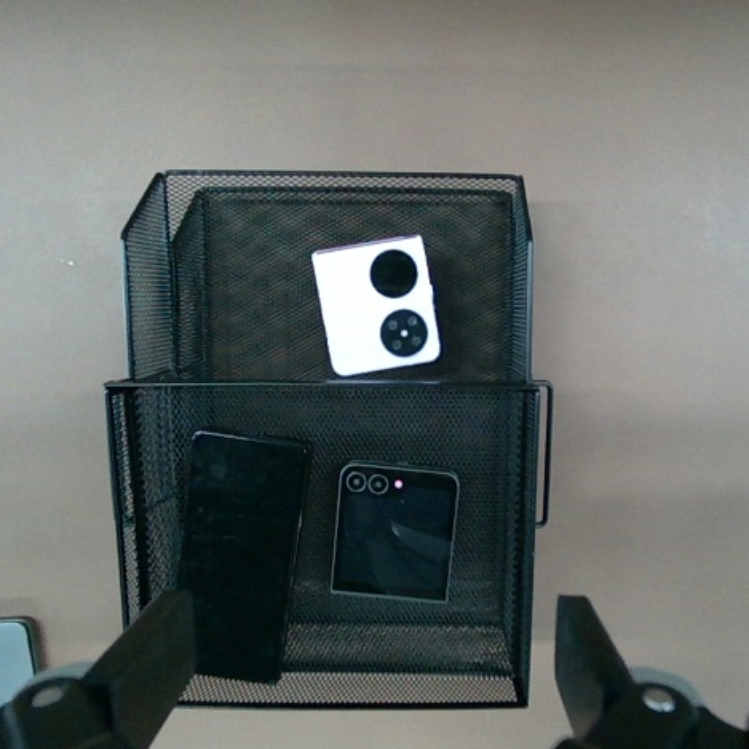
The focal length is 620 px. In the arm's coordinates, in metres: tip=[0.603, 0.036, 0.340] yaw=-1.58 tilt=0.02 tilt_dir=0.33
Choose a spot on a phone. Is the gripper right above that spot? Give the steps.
Phone: pixel (248, 479)
Where the gripper would land: (406, 420)
Error right in the image ≈ -0.093 m
Error up in the image ≈ -0.017 m
Image right, in the arm's axes = (cos(yaw), sin(yaw)) = (cos(-1.58), sin(-1.58)) = (-0.009, -1.000)
Image up, in the arm's axes = (-sin(yaw), cos(yaw)) = (1.000, -0.009)
Move = error right * image right + error up * image up = -0.093 * (-0.009, -1.000) + (-0.017) * (1.000, -0.009) = (-0.016, 0.093) m
Target = tip + move = (0.603, 0.036) + (-0.016, 0.093) = (0.587, 0.129) m
Distance to move = sqrt((-0.016)^2 + 0.093^2) = 0.094 m
Lined up (within 0.02 m)? 0.094 >= 0.02, so no
